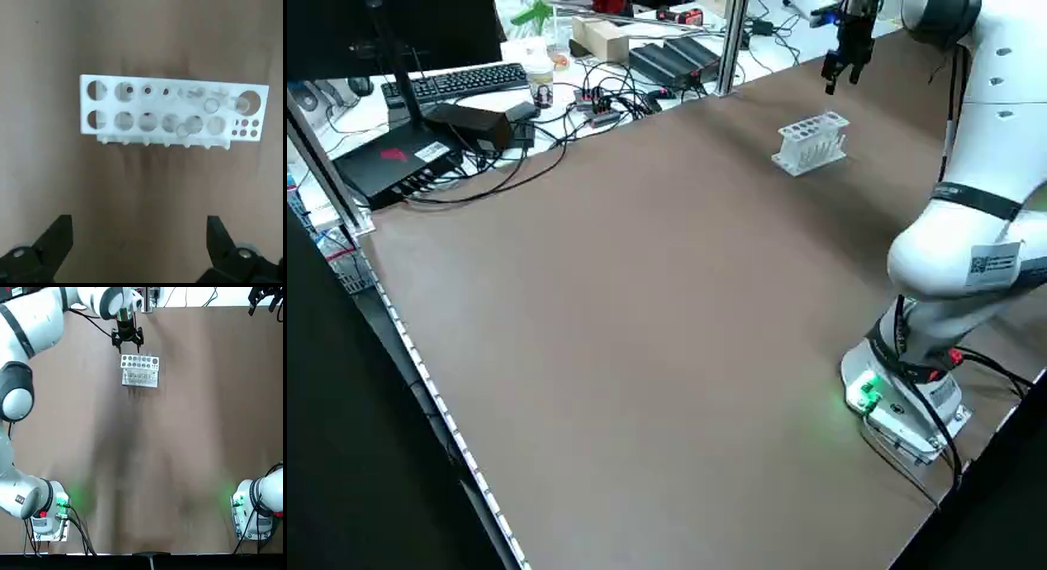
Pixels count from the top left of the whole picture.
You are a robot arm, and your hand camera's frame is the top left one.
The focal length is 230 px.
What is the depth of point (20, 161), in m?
0.380
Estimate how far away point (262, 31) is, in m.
0.344
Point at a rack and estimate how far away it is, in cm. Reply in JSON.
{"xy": [139, 112], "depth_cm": 27.1}
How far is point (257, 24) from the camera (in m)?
0.341
